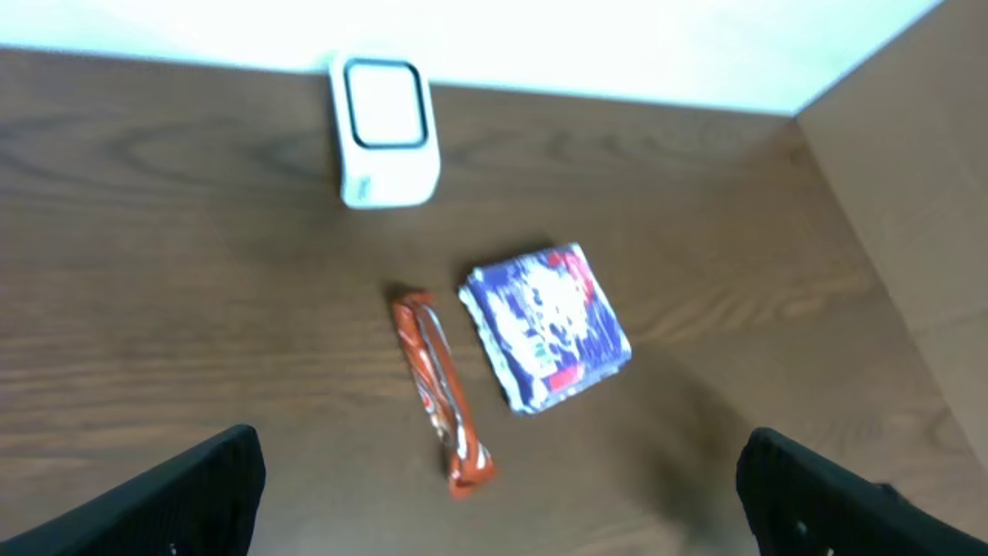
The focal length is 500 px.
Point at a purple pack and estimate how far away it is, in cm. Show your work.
Pixel: (553, 339)
Opposite edges: (515, 258), (577, 391)
Size in pixels = √((577 - 515)² + (391 - 258)²) = 147 px
True size ≈ 13.2 cm
Depth = focal length × true size / size in pixels = 500 × 13.2 / 147 = 44.9 cm
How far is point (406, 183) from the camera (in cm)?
46.8
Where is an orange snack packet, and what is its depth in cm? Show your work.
Pixel: (420, 331)
Opposite edges: (409, 293), (475, 486)
Size in pixels = √((475 - 409)² + (486 - 293)²) = 204 px
True size ≈ 16.7 cm
Depth = focal length × true size / size in pixels = 500 × 16.7 / 204 = 40.9 cm
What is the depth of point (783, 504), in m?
0.082
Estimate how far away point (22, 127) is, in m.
0.393
